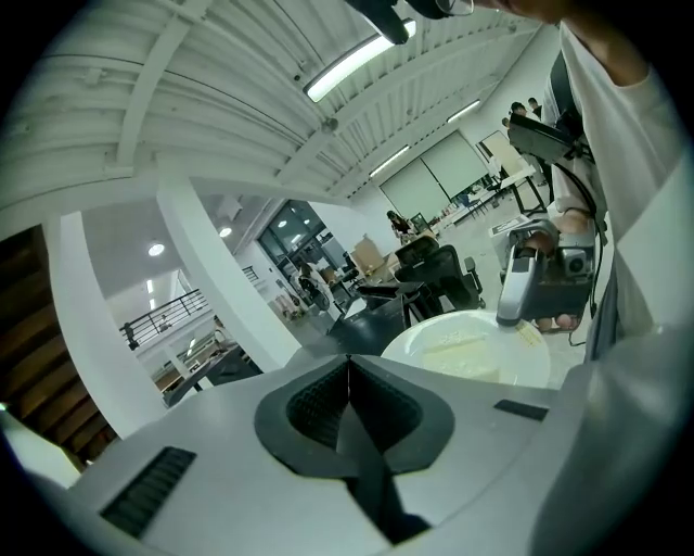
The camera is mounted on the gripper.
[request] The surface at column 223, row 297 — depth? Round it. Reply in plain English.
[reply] Seen from the camera, the surface at column 223, row 297 lies at a depth of 80 centimeters.
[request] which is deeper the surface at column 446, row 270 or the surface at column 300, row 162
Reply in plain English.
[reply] Between the surface at column 300, row 162 and the surface at column 446, row 270, the one that lies farther from the camera is the surface at column 300, row 162.
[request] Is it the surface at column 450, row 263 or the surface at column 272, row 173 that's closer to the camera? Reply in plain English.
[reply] Comparing how far the surface at column 450, row 263 and the surface at column 272, row 173 are from the camera, the nearer is the surface at column 450, row 263.
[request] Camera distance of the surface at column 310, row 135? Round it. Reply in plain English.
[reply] The camera sees the surface at column 310, row 135 at a depth of 181 centimeters.
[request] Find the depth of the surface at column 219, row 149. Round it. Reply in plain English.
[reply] The surface at column 219, row 149 sits 115 centimeters from the camera.
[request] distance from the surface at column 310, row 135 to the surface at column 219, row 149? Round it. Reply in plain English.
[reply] The segment joining the surface at column 310, row 135 and the surface at column 219, row 149 has a length of 122 centimeters.
